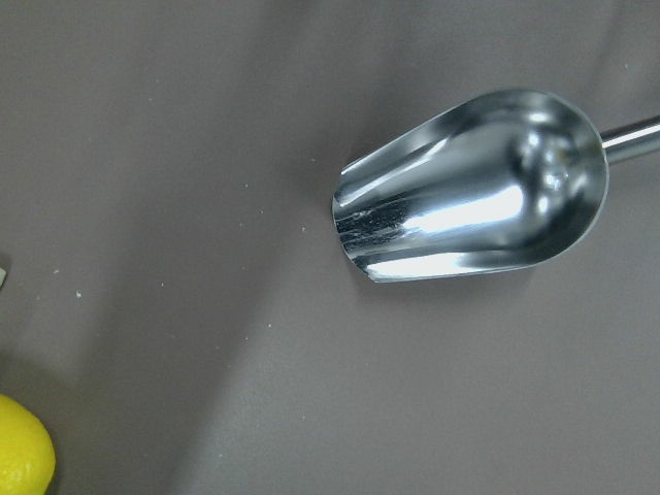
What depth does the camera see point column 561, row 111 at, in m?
0.260 meters
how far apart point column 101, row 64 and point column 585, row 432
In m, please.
0.377 meters
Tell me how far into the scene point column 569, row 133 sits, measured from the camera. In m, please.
0.260 meters
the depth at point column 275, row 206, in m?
0.294 meters
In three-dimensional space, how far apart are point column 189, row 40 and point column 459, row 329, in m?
0.243 meters
